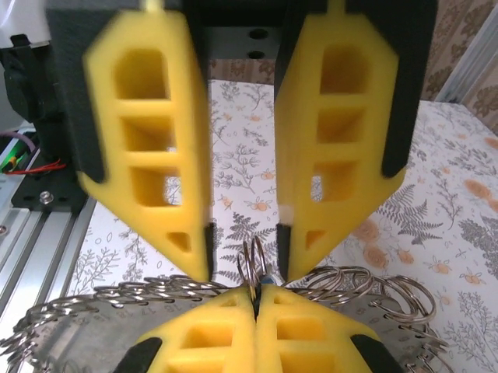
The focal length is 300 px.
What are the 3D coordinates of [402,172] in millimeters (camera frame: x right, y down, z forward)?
(35, -3, 71)

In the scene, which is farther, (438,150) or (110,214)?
(438,150)

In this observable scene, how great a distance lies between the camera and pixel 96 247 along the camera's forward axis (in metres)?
0.308

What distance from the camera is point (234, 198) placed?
15.09 inches

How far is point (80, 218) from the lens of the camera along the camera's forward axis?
331 mm

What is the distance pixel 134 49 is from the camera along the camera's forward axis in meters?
0.061

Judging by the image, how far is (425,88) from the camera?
74.5 centimetres

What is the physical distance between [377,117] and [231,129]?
0.431 meters

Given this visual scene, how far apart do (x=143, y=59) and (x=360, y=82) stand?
47 mm

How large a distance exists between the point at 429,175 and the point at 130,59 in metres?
0.520

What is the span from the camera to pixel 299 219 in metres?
0.073

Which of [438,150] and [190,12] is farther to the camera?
[438,150]

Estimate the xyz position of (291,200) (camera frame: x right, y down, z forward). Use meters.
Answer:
(0.010, 0.004, 0.076)

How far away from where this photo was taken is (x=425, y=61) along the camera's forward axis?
63 millimetres

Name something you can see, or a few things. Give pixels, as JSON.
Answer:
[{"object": "keyring", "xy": [366, 281]}]

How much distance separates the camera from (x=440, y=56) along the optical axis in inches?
27.14

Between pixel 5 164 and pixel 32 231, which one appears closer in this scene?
pixel 32 231

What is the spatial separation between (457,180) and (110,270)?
0.511 meters
